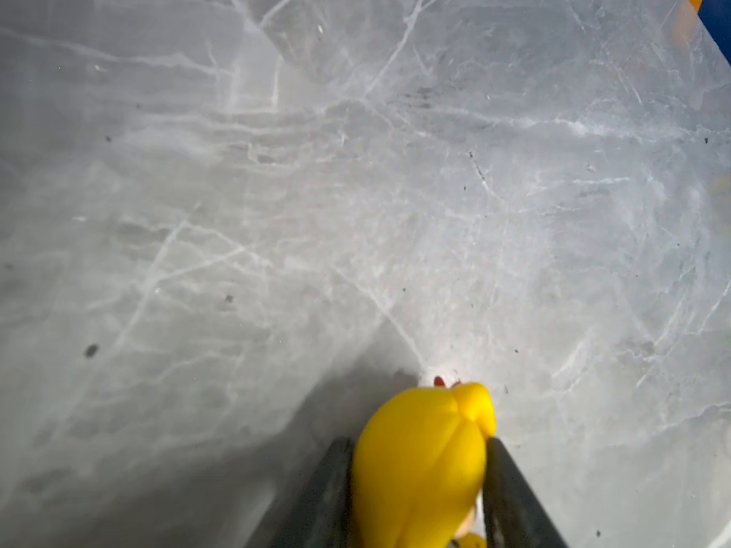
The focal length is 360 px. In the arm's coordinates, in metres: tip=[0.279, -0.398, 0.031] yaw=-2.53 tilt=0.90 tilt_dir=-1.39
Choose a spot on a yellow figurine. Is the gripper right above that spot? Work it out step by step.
Yellow figurine: pixel (417, 467)
Where the gripper would land: (414, 461)
Gap right in the image: about -0.007 m
Gap up in the image: about 0.001 m
Image right, in the arm's axes = (cos(yaw), sin(yaw)) = (cos(-2.53), sin(-2.53)) = (-0.819, -0.574)
Image up, in the arm's axes = (-sin(yaw), cos(yaw)) = (0.574, -0.819)
Move = gap right * image right + gap up * image up = -0.007 * (-0.819, -0.574) + 0.001 * (0.574, -0.819) = (0.006, 0.003) m
Goal = tip + move = (0.279, -0.398) + (0.006, 0.003) = (0.285, -0.395) m
Length of the move = sqrt(0.006^2 + 0.003^2) = 0.007 m
Lined up (within 0.02 m)? 0.007 < 0.02, so yes
